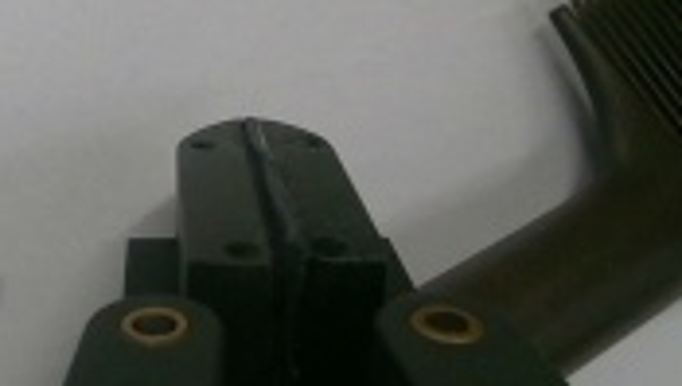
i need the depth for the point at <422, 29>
138 mm
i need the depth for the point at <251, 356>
79 mm
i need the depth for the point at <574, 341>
110 mm
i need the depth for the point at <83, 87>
112 mm
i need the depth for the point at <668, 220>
120 mm
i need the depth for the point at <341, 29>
132 mm
